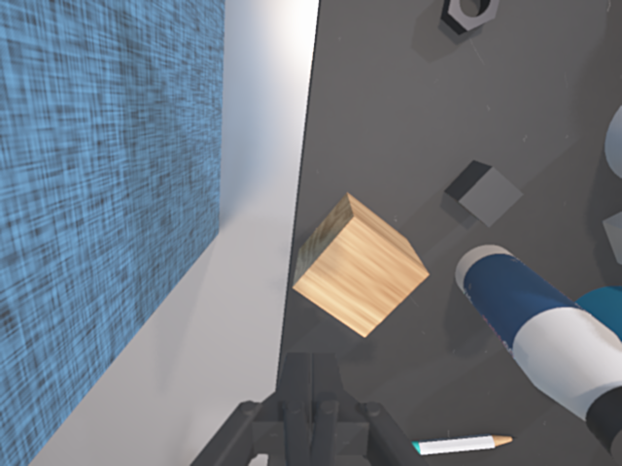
Question: In terms of distance to the camera, which is greater: the bottle at (x=549, y=339) or the block at (x=483, y=192)? Tell me briefly.
Answer: The block is more distant.

Question: Estimate the distance between the camera and the nut at (x=464, y=22). Tell me briefly.
Answer: The nut at (x=464, y=22) sits about 185 millimetres away.

Question: Let me know the depth of the point at (x=303, y=337). Tell me briefly.
Answer: 278 millimetres or so.

Question: If I drew a straight line from the nut at (x=464, y=22) to the block at (x=483, y=192), how long would it be? Tell me briefly.
Answer: roughly 95 millimetres

Question: Estimate the true distance between the pencil at (x=460, y=443) and the bottle at (x=549, y=339). Tell me briefly.
Answer: Estimated: 204 millimetres.

